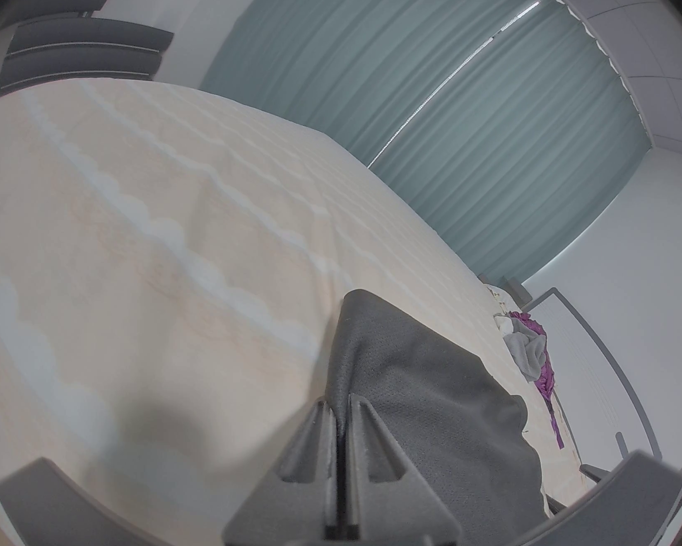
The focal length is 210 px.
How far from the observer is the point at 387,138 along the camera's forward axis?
136.6 cm

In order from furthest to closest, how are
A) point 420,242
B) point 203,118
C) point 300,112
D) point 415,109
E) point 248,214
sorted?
point 300,112, point 415,109, point 420,242, point 203,118, point 248,214

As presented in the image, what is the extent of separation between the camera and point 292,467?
44 millimetres

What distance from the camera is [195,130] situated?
18.0cm

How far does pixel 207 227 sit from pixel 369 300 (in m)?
0.11

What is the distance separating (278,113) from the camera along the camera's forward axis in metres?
1.39

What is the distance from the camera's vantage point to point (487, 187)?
136.3cm

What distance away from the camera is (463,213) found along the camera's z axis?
1.50 meters

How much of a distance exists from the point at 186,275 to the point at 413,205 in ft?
5.51

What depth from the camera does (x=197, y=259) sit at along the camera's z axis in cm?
8.9

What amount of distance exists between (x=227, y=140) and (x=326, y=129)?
4.875 feet

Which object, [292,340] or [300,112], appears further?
[300,112]

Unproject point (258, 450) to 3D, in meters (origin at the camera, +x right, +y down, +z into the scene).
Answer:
(-0.029, 0.062, 0.058)

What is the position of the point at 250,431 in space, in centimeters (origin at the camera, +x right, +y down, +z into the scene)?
(-3.3, 5.6, 6.1)

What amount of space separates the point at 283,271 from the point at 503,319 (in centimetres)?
75.7

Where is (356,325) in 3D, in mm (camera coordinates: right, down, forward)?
(9, 30, 121)

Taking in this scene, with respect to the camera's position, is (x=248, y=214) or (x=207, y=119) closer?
(x=248, y=214)

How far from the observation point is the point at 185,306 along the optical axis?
72mm

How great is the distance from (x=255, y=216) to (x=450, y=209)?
1.70m

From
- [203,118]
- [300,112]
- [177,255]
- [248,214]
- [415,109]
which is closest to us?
[177,255]

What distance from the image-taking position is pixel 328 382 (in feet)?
0.31

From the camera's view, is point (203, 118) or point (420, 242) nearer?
point (203, 118)

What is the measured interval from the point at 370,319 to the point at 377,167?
158.3cm
